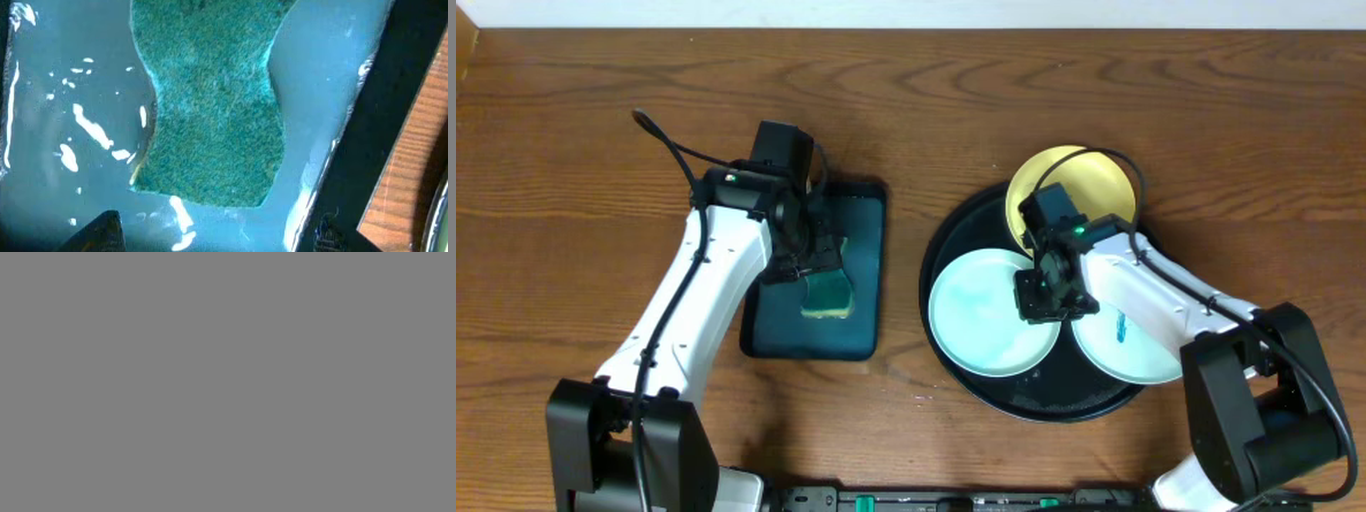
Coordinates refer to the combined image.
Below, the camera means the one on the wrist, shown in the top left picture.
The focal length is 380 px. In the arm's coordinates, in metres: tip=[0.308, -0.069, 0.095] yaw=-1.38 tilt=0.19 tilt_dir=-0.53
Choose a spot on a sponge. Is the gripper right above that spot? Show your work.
Sponge: at (212, 82)
Where the gripper would land: (195, 113)
Offset right in the picture ≈ 0.008 m
Offset up in the picture ≈ 0.016 m
Picture right, in the arm's axes = (cos(yaw), sin(yaw)) = (cos(-1.38), sin(-1.38)) = (0.190, -0.982)
Picture up, in the arm's axes = (-sin(yaw), cos(yaw)) = (0.982, 0.190)
Move = offset right × picture right + offset up × picture up = 0.008 × (0.190, -0.982) + 0.016 × (0.982, 0.190) = (0.017, -0.005) m
Target = tip + move = (0.308, -0.069) + (0.017, -0.005) = (0.325, -0.074) m
Distance to move = √(0.017² + (-0.005)²) = 0.018 m
Lined up (within 0.02 m)? 0.018 < 0.02, so yes
